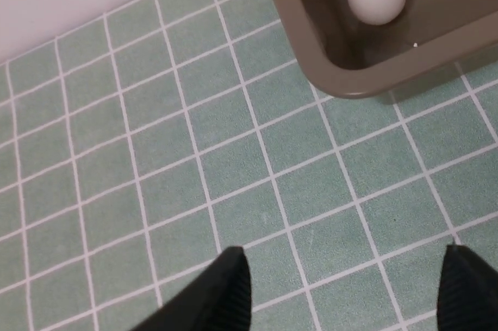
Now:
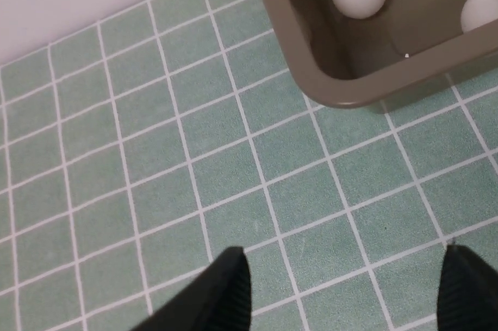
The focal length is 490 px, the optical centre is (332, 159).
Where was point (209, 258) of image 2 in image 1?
[217, 251]
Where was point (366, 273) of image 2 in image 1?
[375, 265]
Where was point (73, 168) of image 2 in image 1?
[81, 161]
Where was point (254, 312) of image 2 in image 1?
[263, 305]
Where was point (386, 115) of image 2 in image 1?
[395, 105]
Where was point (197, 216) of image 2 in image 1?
[206, 208]
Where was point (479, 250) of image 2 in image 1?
[489, 242]
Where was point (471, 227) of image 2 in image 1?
[482, 219]
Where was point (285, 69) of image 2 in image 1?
[293, 60]
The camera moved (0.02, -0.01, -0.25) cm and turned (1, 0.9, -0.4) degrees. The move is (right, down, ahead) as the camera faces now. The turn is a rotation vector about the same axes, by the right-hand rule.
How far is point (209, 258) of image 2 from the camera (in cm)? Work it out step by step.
In image 1: (217, 251)
Lens distortion: small
With the camera's turn undone = (217, 251) rotated by (-1, -0.9, 0.4) degrees = (208, 259)
Parallax in x = 208 − 209 = -1 px, too small to triangulate
Estimated depth ≈ 32.1 cm
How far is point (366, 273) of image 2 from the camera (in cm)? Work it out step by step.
In image 1: (375, 265)
Lens distortion: small
With the camera's turn undone = (375, 265) rotated by (-1, -0.9, 0.4) degrees = (367, 274)
Parallax in x = 367 − 366 = 1 px, too small to triangulate
Estimated depth ≈ 29.6 cm
